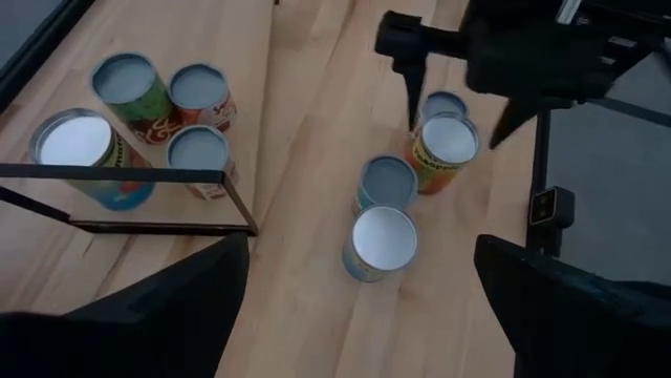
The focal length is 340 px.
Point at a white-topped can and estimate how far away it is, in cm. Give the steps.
Location: (381, 247)
Endpoints: (352, 233), (412, 258)
Apparent size = √((412 - 352)² + (258 - 233)²) = 65 px
Physical size ≈ 6.4 cm
Distance from the camera = focal length × physical size / apparent size = 340 × 6.4 / 65 = 33.5 cm
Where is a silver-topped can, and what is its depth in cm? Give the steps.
Location: (199, 89)
Endpoints: (179, 111), (229, 86)
Apparent size = √((229 - 179)² + (111 - 86)²) = 56 px
Physical size ≈ 6.0 cm
Distance from the camera = focal length × physical size / apparent size = 340 × 6.0 / 56 = 36.4 cm
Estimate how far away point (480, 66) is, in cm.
22.6
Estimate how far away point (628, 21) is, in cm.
59.9
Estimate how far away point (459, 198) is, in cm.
46.2
